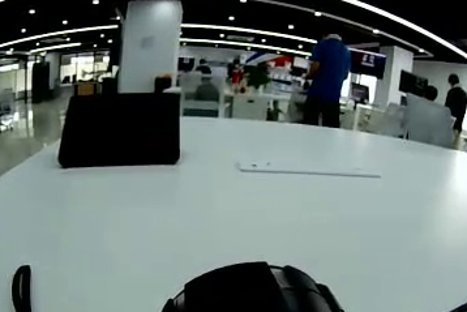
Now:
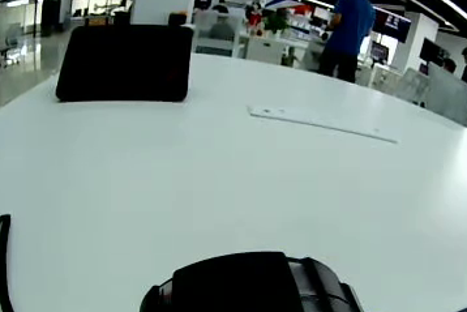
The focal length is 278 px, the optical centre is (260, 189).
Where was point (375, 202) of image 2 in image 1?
[361, 233]
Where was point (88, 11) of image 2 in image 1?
[76, 77]
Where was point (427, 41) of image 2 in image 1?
[404, 72]
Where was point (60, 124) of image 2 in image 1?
[63, 189]
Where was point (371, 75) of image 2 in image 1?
[354, 116]
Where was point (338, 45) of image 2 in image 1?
[319, 92]
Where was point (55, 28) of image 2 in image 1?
[46, 94]
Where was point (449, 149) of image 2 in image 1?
[440, 172]
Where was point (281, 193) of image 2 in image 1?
[273, 235]
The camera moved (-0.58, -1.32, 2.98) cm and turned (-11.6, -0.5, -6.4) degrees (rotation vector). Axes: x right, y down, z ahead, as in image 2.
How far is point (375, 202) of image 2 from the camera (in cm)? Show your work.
Match in image 1: (361, 233)
Lens distortion: too large to triangulate
Depth by eye: about 29.1 cm
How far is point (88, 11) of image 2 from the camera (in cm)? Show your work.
Match in image 1: (76, 77)
Lens distortion: too large to triangulate
Depth by eye: about 426.6 cm
